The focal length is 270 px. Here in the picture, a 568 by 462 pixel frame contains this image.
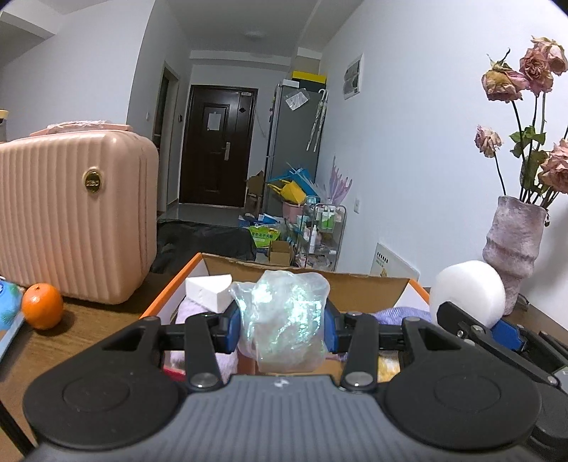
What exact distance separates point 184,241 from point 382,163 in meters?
1.143

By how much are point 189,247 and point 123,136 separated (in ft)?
2.824

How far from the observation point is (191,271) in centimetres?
31.9

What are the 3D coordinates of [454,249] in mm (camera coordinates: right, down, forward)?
(628, 44, 823)

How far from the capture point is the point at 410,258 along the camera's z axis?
3.610 feet

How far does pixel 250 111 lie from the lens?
13.396 ft

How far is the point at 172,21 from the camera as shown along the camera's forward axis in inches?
86.63

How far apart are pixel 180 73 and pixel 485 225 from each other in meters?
4.071

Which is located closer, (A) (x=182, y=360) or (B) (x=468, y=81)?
(A) (x=182, y=360)

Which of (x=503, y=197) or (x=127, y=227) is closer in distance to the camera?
(x=127, y=227)

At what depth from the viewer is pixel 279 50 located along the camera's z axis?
130.69 inches

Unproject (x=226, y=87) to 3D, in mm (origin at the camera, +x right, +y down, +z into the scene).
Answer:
(-935, -2497, 3863)

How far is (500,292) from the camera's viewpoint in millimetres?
134

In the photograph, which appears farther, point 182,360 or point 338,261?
point 338,261

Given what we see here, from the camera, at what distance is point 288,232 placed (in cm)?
247.4

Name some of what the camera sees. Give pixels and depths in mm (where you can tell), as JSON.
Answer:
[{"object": "pink suitcase", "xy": [75, 216], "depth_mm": 248}, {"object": "tabletop", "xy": [89, 320], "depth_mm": 267}, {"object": "crumpled iridescent plastic bag", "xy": [282, 320], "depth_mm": 123}, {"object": "white foam block", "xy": [209, 291], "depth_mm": 212}, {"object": "orange", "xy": [42, 306]}, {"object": "orange-rimmed cardboard box", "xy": [354, 280], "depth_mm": 372}]

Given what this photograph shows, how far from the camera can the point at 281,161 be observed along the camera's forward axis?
2.736m

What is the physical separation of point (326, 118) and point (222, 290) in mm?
2700
